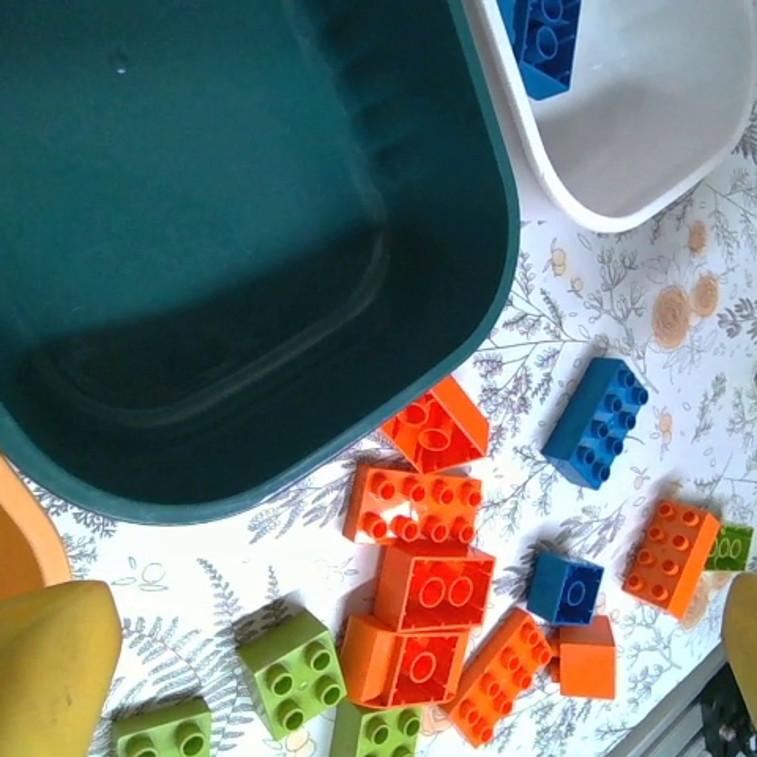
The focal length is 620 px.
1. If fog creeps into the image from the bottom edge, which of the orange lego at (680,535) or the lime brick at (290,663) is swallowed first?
The lime brick
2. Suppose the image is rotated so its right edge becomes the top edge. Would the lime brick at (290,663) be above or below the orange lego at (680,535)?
Below
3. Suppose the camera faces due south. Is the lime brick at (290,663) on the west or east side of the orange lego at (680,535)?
East
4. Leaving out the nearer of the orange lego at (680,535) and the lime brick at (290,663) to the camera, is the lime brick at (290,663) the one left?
No
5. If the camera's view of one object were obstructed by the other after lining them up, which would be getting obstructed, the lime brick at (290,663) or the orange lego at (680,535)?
The orange lego
